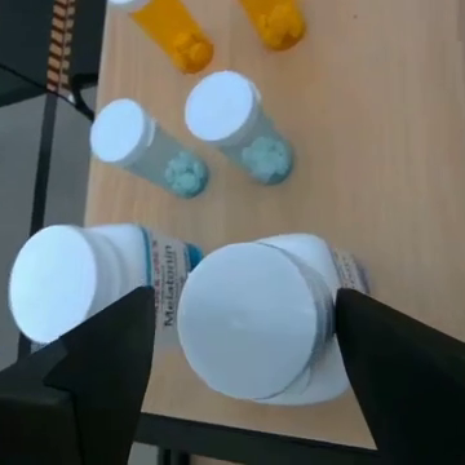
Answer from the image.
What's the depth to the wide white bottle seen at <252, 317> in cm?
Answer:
10.0
